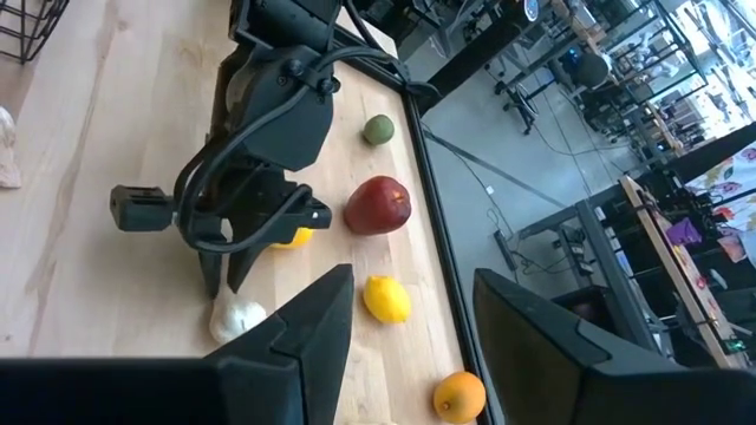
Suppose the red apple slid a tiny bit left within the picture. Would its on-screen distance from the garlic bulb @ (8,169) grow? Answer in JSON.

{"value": "no"}

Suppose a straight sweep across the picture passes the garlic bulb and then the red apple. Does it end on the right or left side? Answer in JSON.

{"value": "right"}

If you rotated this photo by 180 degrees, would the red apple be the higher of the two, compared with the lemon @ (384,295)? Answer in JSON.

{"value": "no"}

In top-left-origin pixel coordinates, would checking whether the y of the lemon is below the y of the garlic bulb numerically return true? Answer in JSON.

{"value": "no"}

